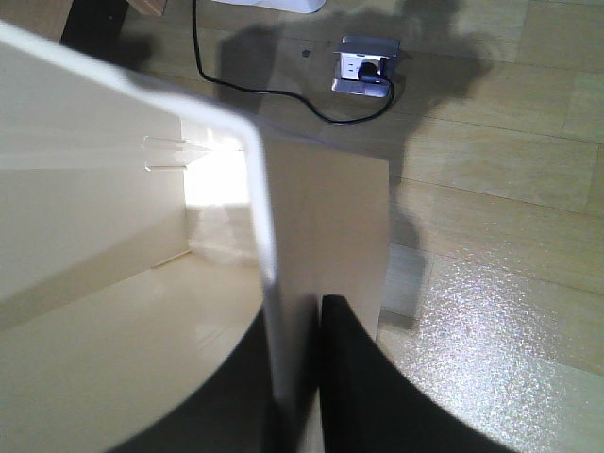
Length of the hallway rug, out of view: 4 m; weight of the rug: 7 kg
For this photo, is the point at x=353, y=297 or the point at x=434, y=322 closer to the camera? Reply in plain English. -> The nearer to the camera, of the point at x=353, y=297 and the point at x=434, y=322, is the point at x=353, y=297.
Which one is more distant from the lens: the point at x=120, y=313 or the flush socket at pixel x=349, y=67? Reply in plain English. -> Comparing how far the point at x=120, y=313 and the flush socket at pixel x=349, y=67 are from the camera, the farther is the flush socket at pixel x=349, y=67.
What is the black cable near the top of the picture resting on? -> The black cable is lying on the wooden floor.
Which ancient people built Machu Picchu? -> The Inca
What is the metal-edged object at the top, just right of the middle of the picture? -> A power socket set in the floor
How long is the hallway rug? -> 4 m
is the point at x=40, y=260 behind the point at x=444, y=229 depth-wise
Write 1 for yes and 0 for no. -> 0
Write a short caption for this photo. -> Looking down past a pale rim to a wooden floor
